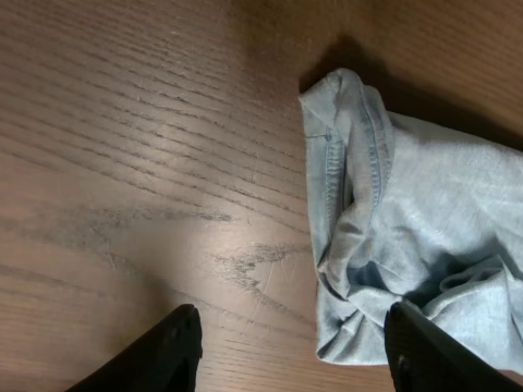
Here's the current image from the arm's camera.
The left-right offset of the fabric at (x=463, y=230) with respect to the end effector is 10 cm right.
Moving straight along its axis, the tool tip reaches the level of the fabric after 11 cm.
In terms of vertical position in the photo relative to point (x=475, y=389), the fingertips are further up.
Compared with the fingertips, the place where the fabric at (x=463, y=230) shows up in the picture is higher.
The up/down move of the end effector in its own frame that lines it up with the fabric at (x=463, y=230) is 4 cm down.
